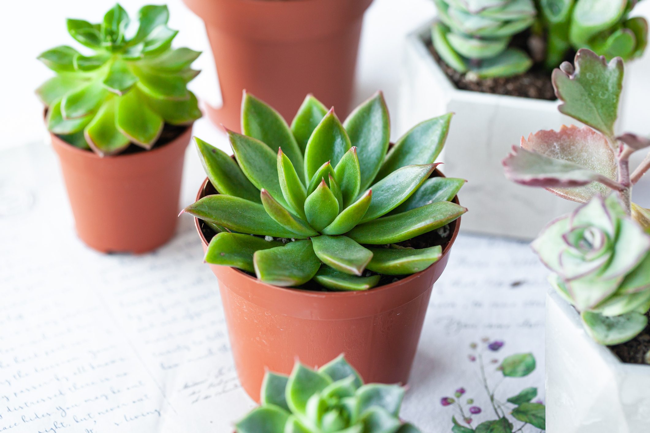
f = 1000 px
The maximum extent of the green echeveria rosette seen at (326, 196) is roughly 7.4 cm.
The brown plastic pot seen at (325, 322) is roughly 6.0 cm across.
